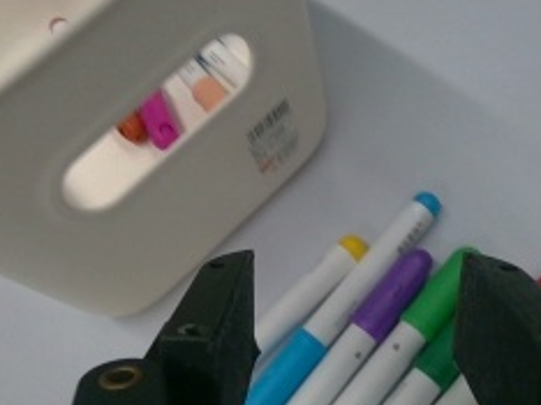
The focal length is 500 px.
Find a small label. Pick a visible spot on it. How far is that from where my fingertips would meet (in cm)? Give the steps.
Where the fingertips would meet: at (347, 281), depth ≈ 11.2 cm
Small label: at (271, 137), depth ≈ 22.8 cm
Forward = object depth − fingertip depth = 22.8 − 11.2 = 11.6 cm
Right of the fingertips ≈ -2.5 cm
Down from the fingertips ≈ -5.8 cm
Distance = √(forward² + right² + down²) = √(11.6² + (-2.5)² + (-5.8)²) = 13.2 cm
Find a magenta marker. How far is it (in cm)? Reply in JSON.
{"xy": [156, 114], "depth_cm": 28.5}
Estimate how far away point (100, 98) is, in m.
0.15
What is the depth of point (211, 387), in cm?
7.3
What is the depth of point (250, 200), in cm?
25.1
